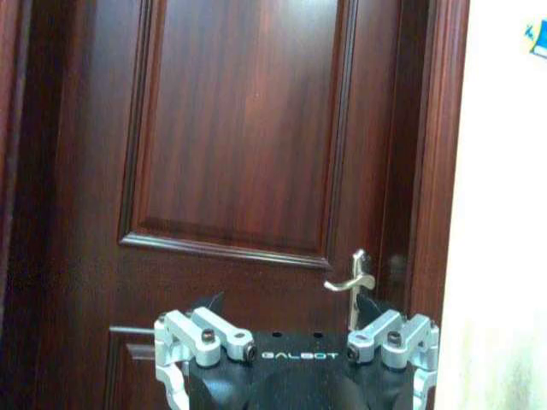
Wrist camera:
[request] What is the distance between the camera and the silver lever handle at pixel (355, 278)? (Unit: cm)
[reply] The z-distance from the camera to the silver lever handle at pixel (355, 278) is 63.2 cm.
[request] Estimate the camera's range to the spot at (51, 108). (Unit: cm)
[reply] The range from the camera to the spot at (51, 108) is 49.4 cm.
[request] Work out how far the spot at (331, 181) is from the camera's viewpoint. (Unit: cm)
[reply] In this image, the depth of the spot at (331, 181) is roughly 63.8 cm.
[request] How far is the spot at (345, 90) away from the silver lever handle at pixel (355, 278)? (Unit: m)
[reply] Taking depth into account, the spot at (345, 90) and the silver lever handle at pixel (355, 278) are 0.324 m apart.
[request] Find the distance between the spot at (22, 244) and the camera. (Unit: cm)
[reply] Seen from the camera, the spot at (22, 244) lies at a depth of 45.6 cm.
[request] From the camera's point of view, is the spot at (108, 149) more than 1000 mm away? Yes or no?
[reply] No
